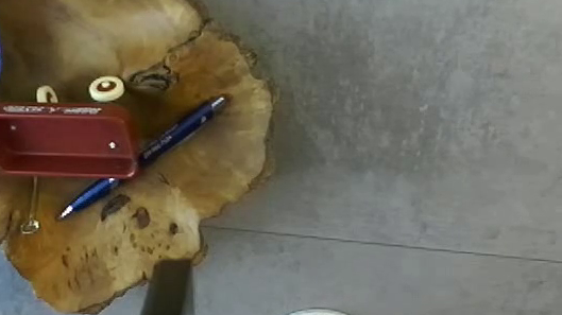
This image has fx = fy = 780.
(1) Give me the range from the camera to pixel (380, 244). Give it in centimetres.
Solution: 57.6 cm
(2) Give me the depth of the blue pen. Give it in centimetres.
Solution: 49.8 cm
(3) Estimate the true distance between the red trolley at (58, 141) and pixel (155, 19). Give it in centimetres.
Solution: 9.7 cm
